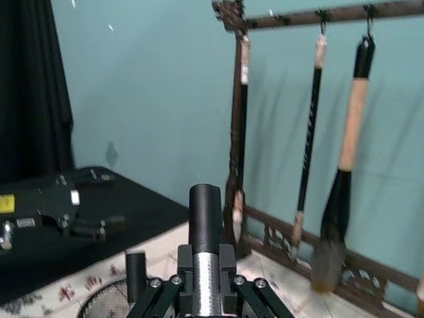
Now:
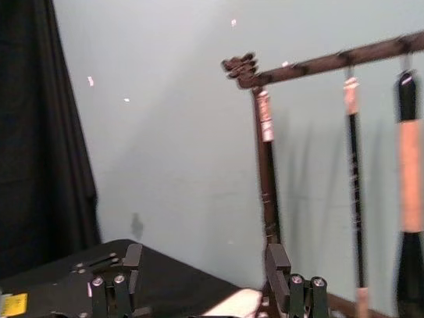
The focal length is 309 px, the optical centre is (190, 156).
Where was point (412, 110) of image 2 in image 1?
[366, 70]
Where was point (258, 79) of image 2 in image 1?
[243, 24]
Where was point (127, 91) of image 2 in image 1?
[112, 18]
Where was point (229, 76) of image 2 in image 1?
[217, 17]
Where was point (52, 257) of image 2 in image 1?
[25, 176]
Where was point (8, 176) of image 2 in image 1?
out of view
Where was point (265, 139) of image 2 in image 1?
[242, 83]
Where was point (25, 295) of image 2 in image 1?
[13, 197]
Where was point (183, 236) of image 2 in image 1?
[155, 167]
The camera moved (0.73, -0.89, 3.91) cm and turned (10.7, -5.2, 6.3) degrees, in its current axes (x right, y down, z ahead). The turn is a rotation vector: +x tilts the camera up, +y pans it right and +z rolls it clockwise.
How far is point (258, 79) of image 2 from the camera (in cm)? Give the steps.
Same point in image 1: (243, 24)
Lens distortion: small
Corrected for the turn = (243, 24) rotated by (-10.7, 5.2, -6.3) degrees = (257, 80)
Parallax in x = 257 - 258 = -1 px, too small to triangulate
Estimated depth: about 31.6 cm
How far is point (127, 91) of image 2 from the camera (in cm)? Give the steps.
Same point in image 1: (112, 18)
Lens distortion: small
Corrected for the turn = (112, 18) rotated by (-10.7, 5.2, -6.3) degrees = (134, 91)
Parallax in x = 134 - 127 = 7 px, too small to triangulate
Estimated depth: about 70.4 cm
